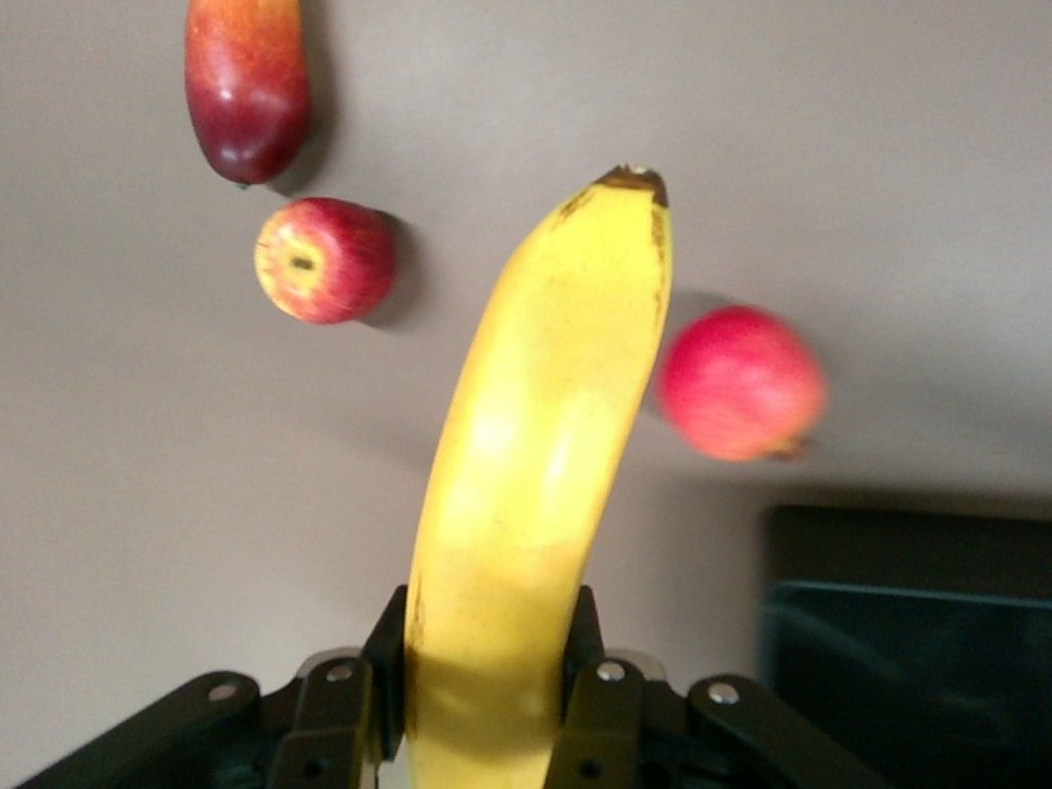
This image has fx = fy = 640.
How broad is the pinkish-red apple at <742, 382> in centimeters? 7.9 cm
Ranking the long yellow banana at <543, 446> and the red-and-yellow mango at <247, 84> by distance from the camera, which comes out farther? the red-and-yellow mango
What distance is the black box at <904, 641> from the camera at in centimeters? 37.3 cm
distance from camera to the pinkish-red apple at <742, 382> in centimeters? 29.0 cm
